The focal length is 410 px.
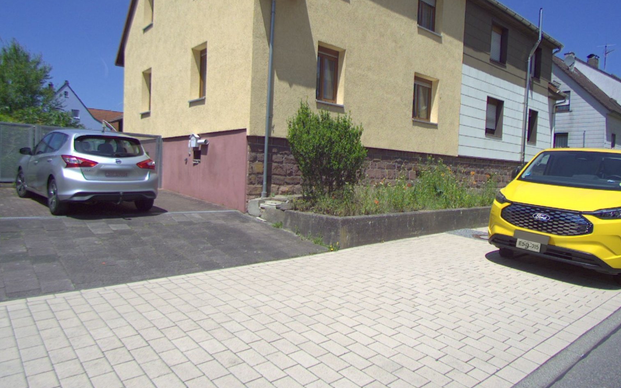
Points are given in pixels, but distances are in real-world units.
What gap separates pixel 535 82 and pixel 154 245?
1817cm

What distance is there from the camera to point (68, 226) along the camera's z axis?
652 cm

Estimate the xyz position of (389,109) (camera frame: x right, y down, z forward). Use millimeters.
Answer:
(2286, -2366, 11850)

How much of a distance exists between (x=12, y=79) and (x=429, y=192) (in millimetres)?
24675

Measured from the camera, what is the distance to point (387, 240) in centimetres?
789

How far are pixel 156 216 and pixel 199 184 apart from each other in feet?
10.0

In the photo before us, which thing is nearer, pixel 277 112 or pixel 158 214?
pixel 158 214

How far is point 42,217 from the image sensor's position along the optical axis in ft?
22.3

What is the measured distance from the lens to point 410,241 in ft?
25.9

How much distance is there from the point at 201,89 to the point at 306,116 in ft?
13.6

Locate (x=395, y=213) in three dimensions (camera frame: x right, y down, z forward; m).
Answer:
(1.68, 0.36, 8.13)

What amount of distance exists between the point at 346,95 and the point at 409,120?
2799 mm

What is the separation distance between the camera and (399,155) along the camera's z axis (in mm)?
12440

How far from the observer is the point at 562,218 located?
19.3ft

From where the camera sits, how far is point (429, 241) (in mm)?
8033

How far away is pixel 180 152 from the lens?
1179cm

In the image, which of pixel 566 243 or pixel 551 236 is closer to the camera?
pixel 566 243

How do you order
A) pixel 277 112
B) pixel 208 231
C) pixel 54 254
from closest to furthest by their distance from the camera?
pixel 54 254, pixel 208 231, pixel 277 112

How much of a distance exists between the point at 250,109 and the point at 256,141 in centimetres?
69

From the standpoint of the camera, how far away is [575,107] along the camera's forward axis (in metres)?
27.6

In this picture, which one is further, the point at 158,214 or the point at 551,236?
the point at 158,214

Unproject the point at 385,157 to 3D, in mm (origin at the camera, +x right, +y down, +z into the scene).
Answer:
(2220, -1039, 12032)

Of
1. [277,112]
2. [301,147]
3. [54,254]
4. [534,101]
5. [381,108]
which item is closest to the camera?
[54,254]
